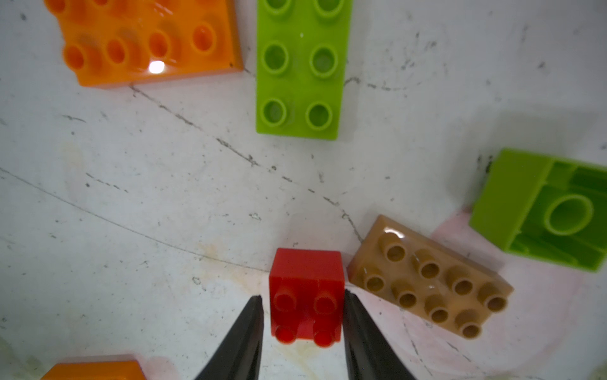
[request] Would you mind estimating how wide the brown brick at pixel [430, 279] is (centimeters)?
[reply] 3.3 cm.
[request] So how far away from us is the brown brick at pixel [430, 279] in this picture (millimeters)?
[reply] 89 mm.
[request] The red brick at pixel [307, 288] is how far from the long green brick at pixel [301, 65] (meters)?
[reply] 0.080 m.
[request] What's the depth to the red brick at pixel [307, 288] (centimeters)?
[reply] 8.9 cm.
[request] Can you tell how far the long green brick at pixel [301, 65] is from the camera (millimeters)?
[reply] 73 mm.
